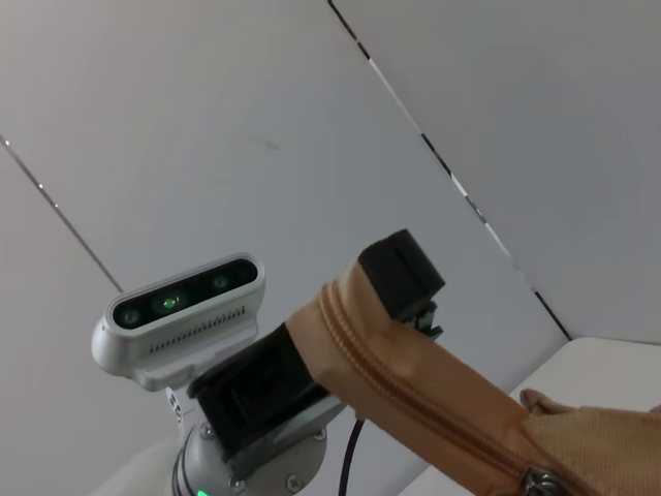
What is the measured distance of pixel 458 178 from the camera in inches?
30.49

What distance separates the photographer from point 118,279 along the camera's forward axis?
0.700 meters

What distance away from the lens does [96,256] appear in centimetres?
69.5

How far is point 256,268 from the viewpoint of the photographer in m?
0.326

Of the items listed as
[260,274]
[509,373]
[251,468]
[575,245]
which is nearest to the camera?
[251,468]

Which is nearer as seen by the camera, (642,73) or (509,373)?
(642,73)

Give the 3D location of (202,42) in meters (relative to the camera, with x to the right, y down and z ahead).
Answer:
(-0.155, -0.238, 0.725)

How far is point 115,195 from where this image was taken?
701 mm

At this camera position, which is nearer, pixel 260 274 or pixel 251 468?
pixel 251 468

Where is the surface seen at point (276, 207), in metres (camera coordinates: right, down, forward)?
(-0.072, -0.050, 0.739)

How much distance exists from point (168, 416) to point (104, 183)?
0.270 meters

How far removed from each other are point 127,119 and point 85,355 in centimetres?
26.6

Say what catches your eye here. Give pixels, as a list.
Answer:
- zipper [396, 392]
- bag [434, 397]

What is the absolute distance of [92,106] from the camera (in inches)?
27.48

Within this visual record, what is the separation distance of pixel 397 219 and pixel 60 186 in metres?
0.386

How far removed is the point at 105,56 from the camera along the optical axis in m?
0.702

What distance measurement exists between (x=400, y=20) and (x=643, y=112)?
0.911 feet

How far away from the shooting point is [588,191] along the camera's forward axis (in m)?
0.625
